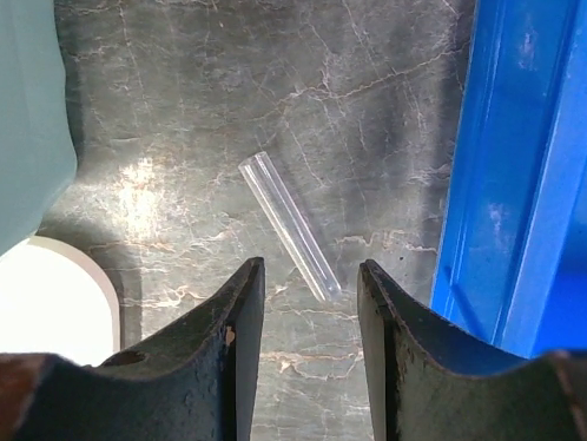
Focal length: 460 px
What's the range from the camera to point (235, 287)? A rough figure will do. 12 centimetres
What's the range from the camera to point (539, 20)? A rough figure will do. 11 centimetres
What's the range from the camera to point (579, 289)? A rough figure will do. 19 centimetres
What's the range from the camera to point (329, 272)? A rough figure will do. 21 centimetres
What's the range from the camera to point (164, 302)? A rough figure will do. 23 centimetres
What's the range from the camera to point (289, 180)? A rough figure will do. 20 centimetres
